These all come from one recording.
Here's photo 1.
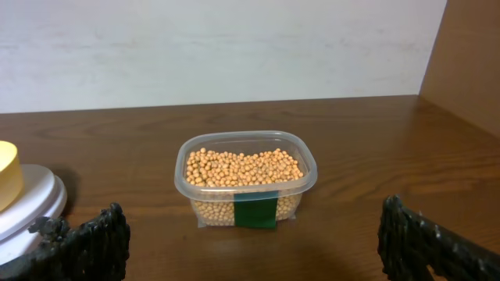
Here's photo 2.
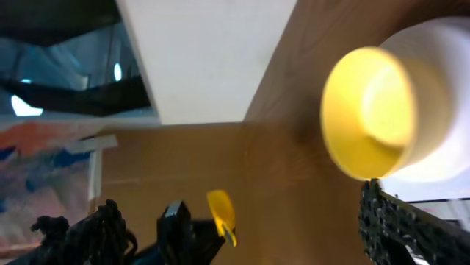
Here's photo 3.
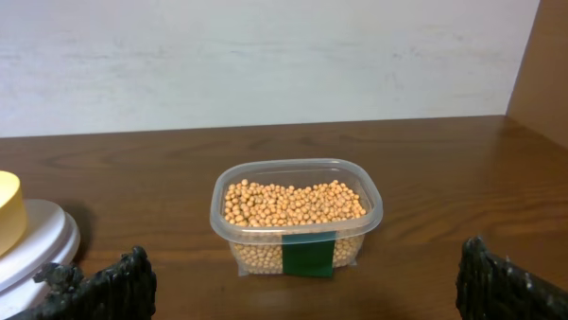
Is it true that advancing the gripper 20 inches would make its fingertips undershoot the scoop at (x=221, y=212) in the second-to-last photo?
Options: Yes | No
No
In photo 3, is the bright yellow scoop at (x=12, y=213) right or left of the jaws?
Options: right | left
left
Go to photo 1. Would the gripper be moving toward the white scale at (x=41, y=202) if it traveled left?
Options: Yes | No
Yes
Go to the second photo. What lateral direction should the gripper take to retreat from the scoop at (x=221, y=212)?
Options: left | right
right
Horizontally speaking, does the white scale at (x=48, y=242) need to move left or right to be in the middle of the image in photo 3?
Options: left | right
right
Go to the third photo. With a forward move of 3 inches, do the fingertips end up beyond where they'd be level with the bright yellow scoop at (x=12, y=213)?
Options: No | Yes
No
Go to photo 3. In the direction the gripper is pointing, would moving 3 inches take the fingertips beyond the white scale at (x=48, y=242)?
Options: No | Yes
No
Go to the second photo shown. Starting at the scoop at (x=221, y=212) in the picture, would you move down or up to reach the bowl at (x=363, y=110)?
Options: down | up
up
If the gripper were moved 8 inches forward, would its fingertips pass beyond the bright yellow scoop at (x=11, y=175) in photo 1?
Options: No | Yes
Yes
